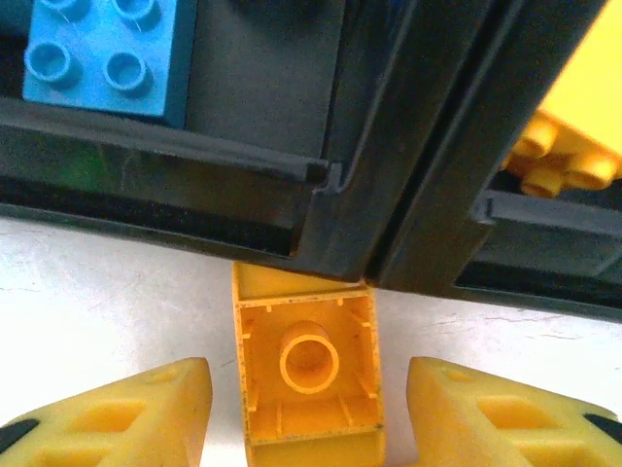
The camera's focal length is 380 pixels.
Query: Is it true or false that the yellow lego at (305, 330) lies on the side of the blue lego at (109, 55) opposite the right?
1) false
2) true
Result: 1
Query: Which side of the yellow lego at (305, 330) is the blue lego at (109, 55) not on, left or right?
1) left
2) right
Result: 2
